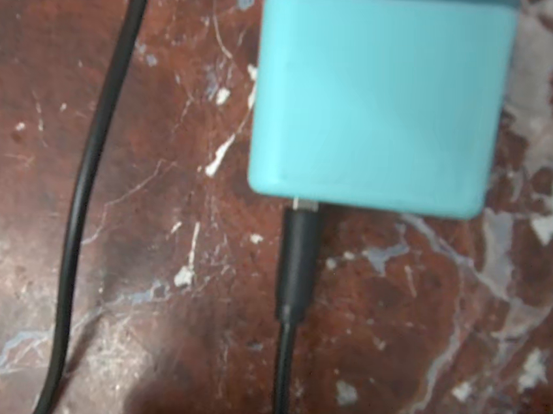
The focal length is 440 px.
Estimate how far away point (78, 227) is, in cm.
10.3
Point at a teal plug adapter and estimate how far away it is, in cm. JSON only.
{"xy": [389, 19], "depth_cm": 7.6}
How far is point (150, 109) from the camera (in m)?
0.103
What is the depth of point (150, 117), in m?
0.103
